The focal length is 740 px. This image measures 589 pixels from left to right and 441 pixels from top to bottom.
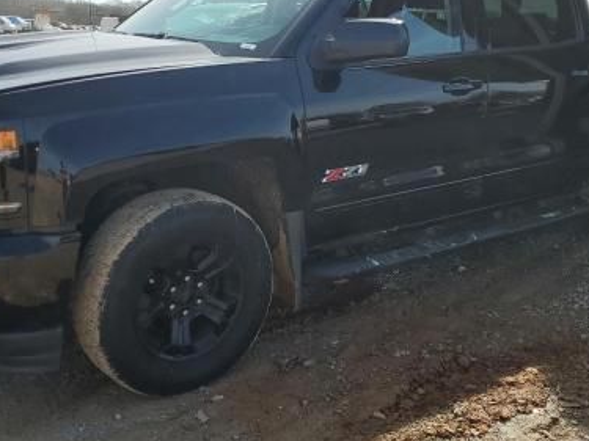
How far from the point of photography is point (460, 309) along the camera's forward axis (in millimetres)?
4127

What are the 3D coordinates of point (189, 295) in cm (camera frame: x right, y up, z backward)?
(-44, -31, -310)

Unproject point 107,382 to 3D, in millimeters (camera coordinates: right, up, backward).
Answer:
(-828, -713, -3318)

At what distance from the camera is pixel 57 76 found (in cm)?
280

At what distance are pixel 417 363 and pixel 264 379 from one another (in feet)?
2.41

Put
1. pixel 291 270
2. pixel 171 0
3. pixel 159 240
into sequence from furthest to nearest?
pixel 171 0, pixel 291 270, pixel 159 240

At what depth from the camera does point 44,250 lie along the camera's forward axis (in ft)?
8.84

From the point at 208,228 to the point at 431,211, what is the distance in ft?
4.55

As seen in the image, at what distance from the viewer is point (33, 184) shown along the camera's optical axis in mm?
2635

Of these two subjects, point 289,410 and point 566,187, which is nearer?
point 289,410

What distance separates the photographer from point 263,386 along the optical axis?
3.31m

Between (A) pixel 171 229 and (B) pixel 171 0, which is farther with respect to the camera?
(B) pixel 171 0

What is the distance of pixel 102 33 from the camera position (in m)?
4.05

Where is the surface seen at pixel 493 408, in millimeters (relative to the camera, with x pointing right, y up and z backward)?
(833, -784, -3160)

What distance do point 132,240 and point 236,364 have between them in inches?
35.9

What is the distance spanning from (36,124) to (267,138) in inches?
37.4

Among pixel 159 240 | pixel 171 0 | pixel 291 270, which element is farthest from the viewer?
pixel 171 0

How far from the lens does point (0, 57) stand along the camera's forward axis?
317 centimetres

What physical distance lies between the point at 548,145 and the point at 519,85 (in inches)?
19.3

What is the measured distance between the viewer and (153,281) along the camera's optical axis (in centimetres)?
300

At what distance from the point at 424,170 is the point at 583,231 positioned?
2.35 metres

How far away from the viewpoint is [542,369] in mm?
3508

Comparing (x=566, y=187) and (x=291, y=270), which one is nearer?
(x=291, y=270)
